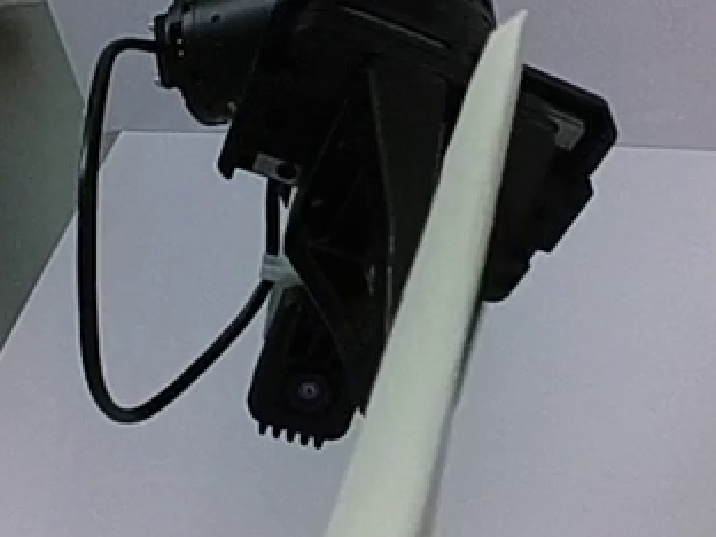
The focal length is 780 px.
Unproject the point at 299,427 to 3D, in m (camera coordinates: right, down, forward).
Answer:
(-0.020, 0.055, 0.266)

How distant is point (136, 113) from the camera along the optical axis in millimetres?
1040

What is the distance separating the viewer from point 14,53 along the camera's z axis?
137.0 cm

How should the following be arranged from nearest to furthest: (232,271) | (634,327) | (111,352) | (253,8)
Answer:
1. (253,8)
2. (634,327)
3. (111,352)
4. (232,271)

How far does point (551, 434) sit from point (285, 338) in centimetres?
47.6

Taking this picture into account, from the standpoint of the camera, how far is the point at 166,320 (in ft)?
2.70

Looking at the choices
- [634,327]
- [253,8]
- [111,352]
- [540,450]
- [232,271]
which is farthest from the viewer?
[232,271]

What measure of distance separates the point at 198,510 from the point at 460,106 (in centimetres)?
56.7

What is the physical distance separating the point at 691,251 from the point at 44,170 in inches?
35.17

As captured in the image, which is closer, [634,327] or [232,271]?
[634,327]

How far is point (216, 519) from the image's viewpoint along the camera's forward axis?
2.153 ft

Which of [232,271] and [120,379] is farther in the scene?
[232,271]

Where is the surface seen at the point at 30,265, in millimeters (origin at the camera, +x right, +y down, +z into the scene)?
(-429, 1, 966)

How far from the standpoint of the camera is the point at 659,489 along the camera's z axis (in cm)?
61.9

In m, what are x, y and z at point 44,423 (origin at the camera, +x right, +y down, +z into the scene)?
(-0.320, 0.162, 0.747)

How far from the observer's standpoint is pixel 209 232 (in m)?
0.90

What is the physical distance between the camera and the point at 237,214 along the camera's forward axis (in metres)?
0.92

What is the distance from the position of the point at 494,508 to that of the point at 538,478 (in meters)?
0.05

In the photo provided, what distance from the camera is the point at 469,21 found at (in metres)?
0.22

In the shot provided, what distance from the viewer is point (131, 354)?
0.80m

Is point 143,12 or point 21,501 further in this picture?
point 143,12

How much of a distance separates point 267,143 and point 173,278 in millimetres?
669

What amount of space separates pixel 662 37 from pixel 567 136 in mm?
679
